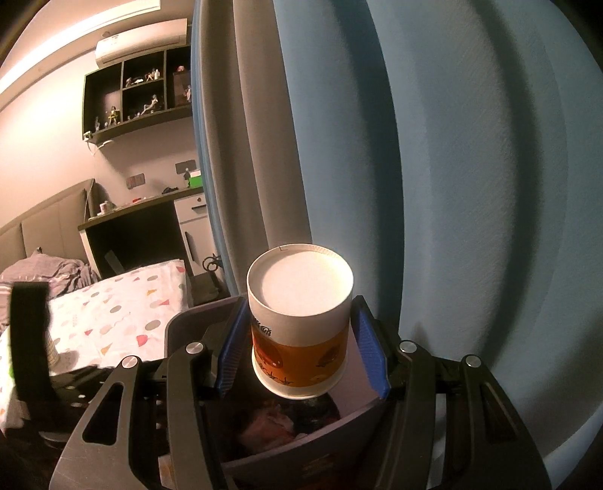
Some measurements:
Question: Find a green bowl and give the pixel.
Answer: This photo doesn't show any green bowl.

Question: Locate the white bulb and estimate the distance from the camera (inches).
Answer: This image doesn't seem to have a white bulb in it.

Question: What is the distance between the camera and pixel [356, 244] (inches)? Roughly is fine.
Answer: Pixel [356, 244] sits about 9 in away.

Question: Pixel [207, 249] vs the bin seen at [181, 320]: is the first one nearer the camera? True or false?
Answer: False.

